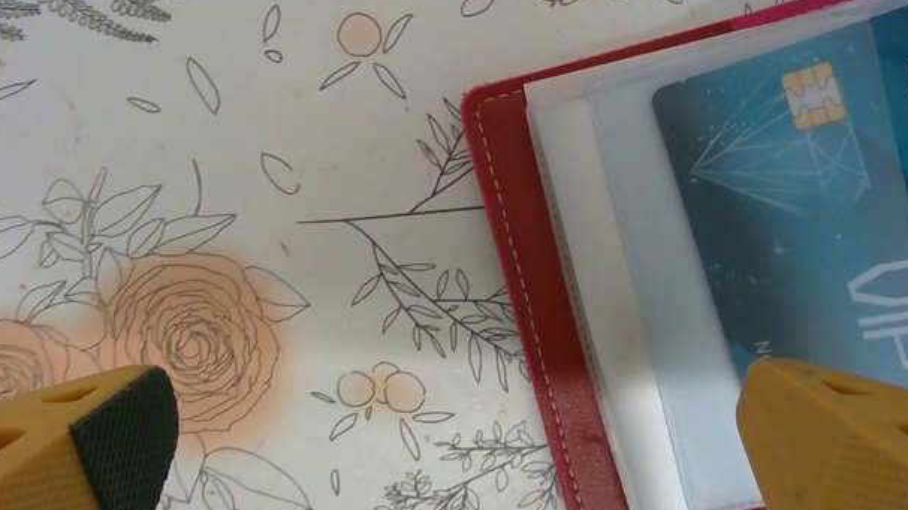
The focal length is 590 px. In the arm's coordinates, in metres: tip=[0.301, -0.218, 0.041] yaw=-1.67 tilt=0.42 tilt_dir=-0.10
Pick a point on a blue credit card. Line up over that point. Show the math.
Blue credit card: pixel (796, 144)
Spot straight below the gripper: (455, 332)
Gap right in the picture ≈ 0.055 m
Gap up in the picture ≈ 0.038 m
Picture right, in the arm's axes = (cos(yaw), sin(yaw)) = (cos(-1.67), sin(-1.67)) = (-0.099, -0.995)
Picture up, in the arm's axes = (-sin(yaw), cos(yaw)) = (0.995, -0.099)
Move = gap right * picture right + gap up * picture up = 0.055 * (-0.099, -0.995) + 0.038 * (0.995, -0.099) = (0.032, -0.058) m
Goal = tip + move = (0.301, -0.218) + (0.032, -0.058) = (0.333, -0.276) m
Distance to move = sqrt(0.032^2 + (-0.058)^2) = 0.066 m
Lined up to begin with (within 0.02 m)? 0.066 >= 0.02, so no
